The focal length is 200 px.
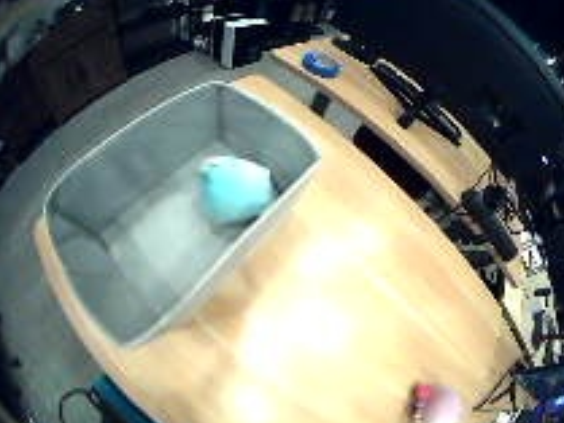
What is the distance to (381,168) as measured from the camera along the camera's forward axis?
3.000 feet

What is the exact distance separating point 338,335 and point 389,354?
0.133 metres

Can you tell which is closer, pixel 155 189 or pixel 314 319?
pixel 314 319

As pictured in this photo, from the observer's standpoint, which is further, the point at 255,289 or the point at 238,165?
the point at 255,289

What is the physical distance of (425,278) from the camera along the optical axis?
16.36 inches

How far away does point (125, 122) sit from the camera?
1.299m

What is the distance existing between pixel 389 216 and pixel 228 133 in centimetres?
42.3

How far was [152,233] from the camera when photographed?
334 mm

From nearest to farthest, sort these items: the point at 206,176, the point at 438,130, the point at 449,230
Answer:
1. the point at 206,176
2. the point at 438,130
3. the point at 449,230

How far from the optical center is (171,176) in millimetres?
384

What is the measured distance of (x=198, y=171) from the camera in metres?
0.399

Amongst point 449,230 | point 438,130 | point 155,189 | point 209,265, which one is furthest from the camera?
point 449,230

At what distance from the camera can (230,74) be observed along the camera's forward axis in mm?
1751

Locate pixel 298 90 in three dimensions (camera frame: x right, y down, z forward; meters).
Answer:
(0.146, -1.197, 1.815)

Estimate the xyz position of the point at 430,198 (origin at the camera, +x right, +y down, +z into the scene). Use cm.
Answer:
(126.9, -11.4, 148.0)

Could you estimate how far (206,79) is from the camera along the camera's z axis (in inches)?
65.17

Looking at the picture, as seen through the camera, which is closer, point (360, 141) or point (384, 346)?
point (384, 346)

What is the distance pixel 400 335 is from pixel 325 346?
17.9 cm

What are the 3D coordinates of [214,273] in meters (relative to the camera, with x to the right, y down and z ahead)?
(-0.070, 0.063, 0.201)

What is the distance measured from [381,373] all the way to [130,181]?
0.594m

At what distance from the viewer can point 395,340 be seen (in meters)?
0.343

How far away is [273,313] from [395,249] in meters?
0.310

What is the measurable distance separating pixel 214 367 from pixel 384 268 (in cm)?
38.5
